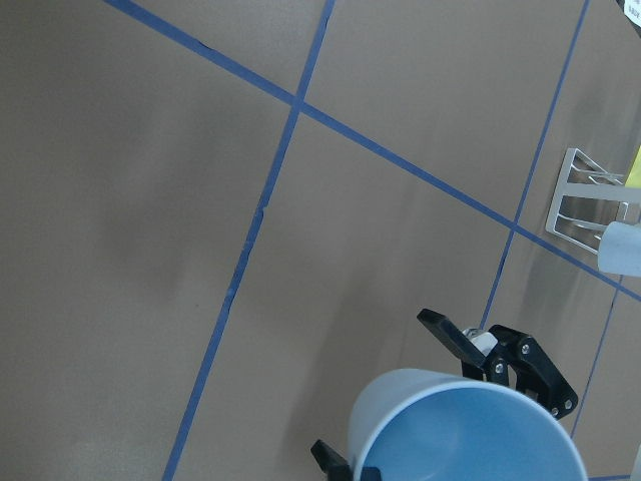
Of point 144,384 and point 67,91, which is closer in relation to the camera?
point 67,91

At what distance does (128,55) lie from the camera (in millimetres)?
346

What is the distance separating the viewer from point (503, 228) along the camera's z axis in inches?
25.68

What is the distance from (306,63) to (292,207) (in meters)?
0.134

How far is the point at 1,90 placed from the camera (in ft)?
1.003

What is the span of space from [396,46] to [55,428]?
469 mm

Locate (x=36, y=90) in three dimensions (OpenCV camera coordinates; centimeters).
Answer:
(-19.4, -10.4, 31.7)

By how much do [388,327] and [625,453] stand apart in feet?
2.976

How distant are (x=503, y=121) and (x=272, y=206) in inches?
14.08

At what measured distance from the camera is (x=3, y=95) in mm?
306

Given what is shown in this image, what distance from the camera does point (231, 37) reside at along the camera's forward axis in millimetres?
388

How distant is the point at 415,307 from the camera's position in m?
0.574

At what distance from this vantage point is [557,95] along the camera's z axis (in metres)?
0.676

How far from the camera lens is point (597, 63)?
0.722m

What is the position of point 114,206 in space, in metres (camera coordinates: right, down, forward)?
(-0.158, -0.028, 0.358)

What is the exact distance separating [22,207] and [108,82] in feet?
0.355

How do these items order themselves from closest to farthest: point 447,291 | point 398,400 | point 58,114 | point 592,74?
point 398,400
point 58,114
point 447,291
point 592,74

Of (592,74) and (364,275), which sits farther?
(592,74)

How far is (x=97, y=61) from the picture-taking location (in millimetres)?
335

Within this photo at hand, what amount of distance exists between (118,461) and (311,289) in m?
0.229

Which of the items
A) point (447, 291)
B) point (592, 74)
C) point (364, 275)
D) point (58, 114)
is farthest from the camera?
point (592, 74)

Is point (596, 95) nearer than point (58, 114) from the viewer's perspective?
No

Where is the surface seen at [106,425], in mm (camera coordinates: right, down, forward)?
(-176, 149, 381)
